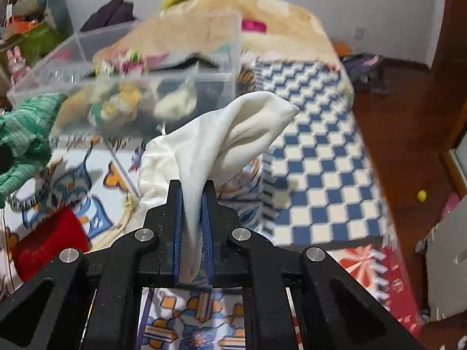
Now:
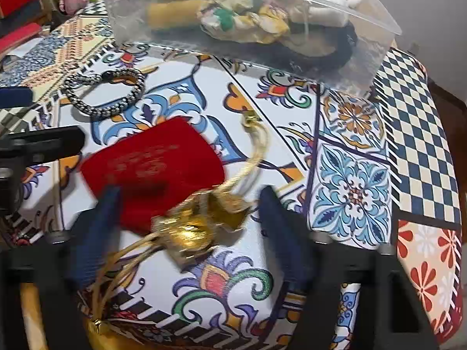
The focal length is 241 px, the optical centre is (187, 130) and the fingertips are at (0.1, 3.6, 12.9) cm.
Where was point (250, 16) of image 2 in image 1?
[112, 104]
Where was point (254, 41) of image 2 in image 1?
[122, 123]
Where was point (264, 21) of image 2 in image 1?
[122, 107]
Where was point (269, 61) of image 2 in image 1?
[143, 131]
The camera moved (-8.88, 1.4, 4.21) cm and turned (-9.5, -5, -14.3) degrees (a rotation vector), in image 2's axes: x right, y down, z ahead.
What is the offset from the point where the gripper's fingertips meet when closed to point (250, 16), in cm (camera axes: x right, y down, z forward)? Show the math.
Same point in image 1: (112, 104)
Lens distortion: too large to triangulate
Estimated depth ≈ 16.2 cm
Right of the camera ≈ 4.8 cm
Down from the camera ≈ -8.6 cm
Offset = (right, down, depth) - fingertips = (4.8, -8.6, 16.2) - (0.1, 3.6, 12.9) = (4.7, -12.2, 3.3) cm
Is that point where the fingertips would close? no
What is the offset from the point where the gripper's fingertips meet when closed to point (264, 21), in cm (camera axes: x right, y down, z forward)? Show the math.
Same point in image 1: (122, 107)
Lens distortion: too large to triangulate
Estimated depth ≈ 16.1 cm
Right of the camera ≈ 5.8 cm
Down from the camera ≈ -8.1 cm
Offset = (right, down, depth) - fingertips = (5.8, -8.1, 16.1) - (0.1, 3.6, 12.9) = (5.7, -11.7, 3.2) cm
Is that point where the fingertips would close? no
